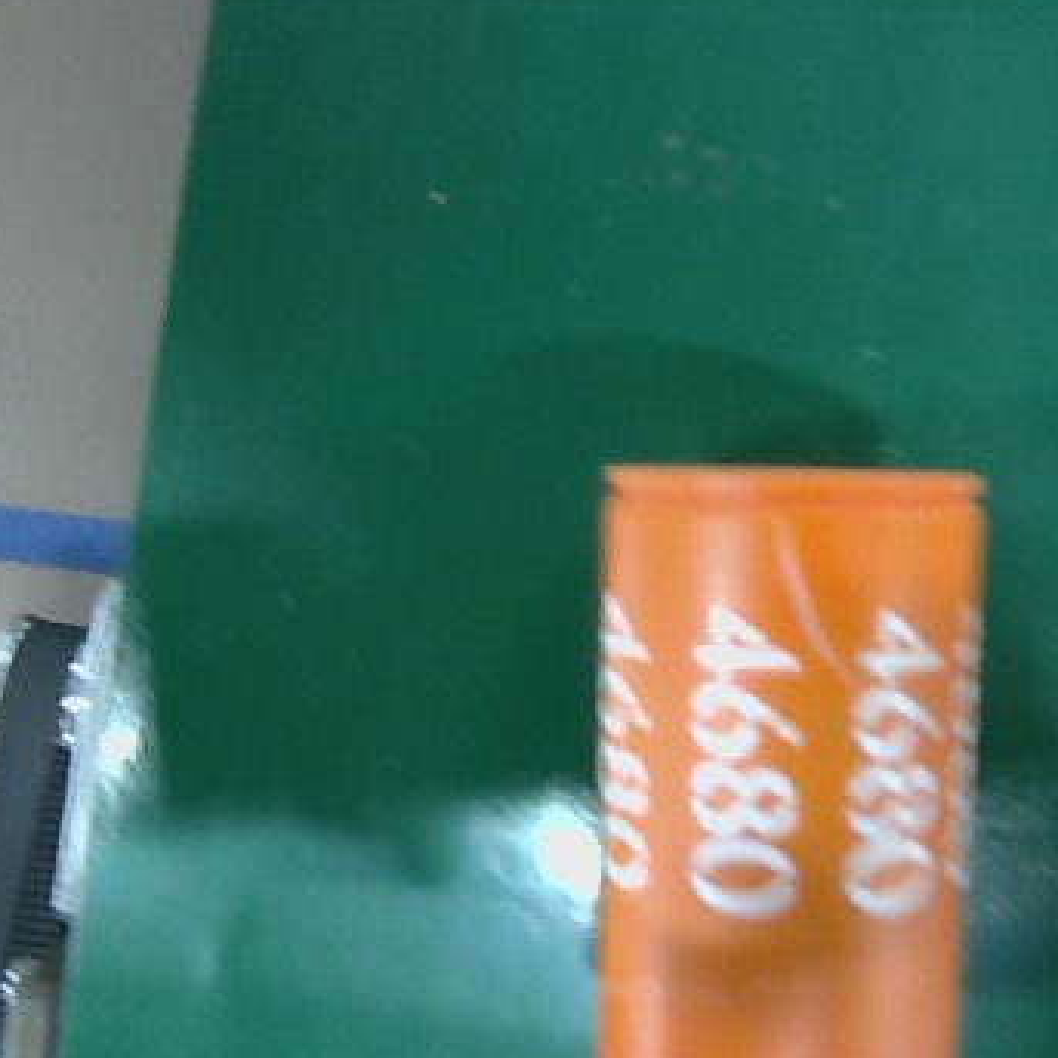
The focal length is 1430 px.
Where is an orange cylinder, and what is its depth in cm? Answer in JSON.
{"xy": [788, 612], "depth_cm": 15.7}
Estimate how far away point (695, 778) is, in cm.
16.1
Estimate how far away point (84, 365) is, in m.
0.26
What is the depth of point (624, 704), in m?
0.17
